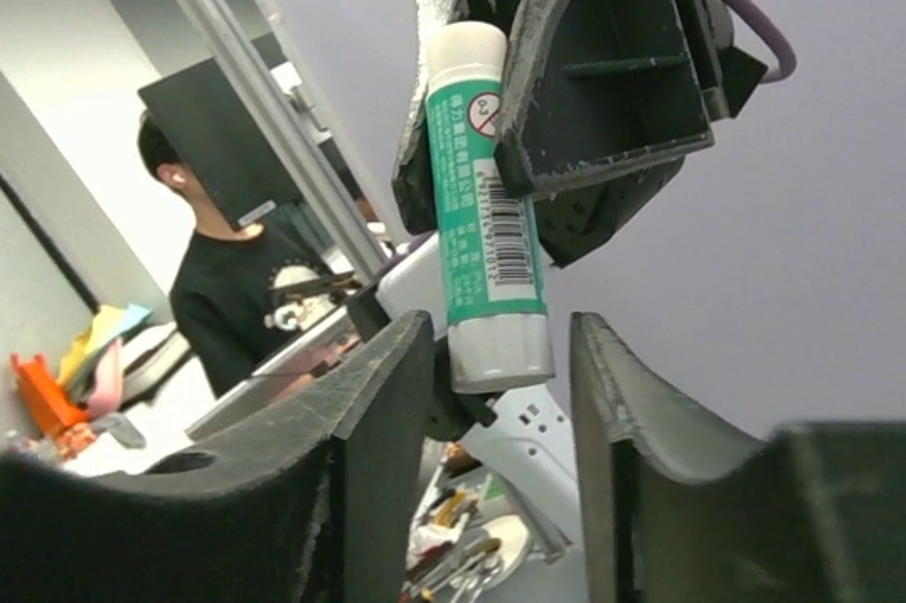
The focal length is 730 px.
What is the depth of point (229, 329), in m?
1.496
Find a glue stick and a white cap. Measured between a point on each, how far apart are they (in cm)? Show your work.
Glue stick: at (499, 342), depth ≈ 12.9 cm
White cap: at (470, 42), depth ≈ 15.1 cm
Offset across the image ≈ 5.9 cm
Depth offset = 15.1 - 12.9 = 2.2 cm
Total distance = √(offset across the image² + depth offset²) = √(5.9² + 2.2²) = 6.3 cm
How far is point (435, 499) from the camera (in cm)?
113.3
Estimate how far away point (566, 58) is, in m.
0.162
